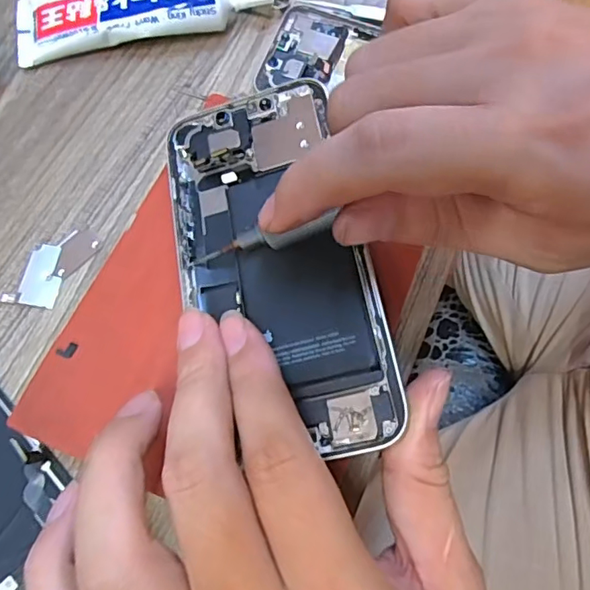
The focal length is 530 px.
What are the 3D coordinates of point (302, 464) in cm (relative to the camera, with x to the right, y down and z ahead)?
(0.2, 4.8, 15.3)

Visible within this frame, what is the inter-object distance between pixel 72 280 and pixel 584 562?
34.6 centimetres

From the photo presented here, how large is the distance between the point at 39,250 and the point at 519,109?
0.215 m

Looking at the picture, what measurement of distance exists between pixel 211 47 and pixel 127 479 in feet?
0.806

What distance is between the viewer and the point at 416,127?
0.134 metres

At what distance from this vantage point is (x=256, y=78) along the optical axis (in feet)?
0.935

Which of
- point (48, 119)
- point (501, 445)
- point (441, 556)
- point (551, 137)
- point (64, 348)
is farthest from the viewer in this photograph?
point (501, 445)

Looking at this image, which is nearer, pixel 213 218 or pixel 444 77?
pixel 444 77

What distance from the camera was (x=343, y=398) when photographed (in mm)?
178

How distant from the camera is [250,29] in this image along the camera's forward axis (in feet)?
1.003

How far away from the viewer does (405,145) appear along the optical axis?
0.442 feet

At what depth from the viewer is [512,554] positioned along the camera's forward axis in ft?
1.153

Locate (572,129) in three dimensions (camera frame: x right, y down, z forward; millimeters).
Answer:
(71, -42, 132)

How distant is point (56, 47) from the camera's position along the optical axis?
0.283m

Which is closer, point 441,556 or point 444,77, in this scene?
point 444,77

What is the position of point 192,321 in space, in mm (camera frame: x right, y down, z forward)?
(-36, 9, 189)

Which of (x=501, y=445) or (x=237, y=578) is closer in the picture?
(x=237, y=578)

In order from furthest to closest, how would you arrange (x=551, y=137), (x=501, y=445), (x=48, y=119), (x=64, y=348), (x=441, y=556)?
(x=501, y=445)
(x=48, y=119)
(x=64, y=348)
(x=441, y=556)
(x=551, y=137)

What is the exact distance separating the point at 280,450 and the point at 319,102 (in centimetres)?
13.5

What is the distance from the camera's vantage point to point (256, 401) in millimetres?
167

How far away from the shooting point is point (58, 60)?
0.290 metres

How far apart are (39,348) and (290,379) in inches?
4.88

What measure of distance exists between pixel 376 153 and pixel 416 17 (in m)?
0.064
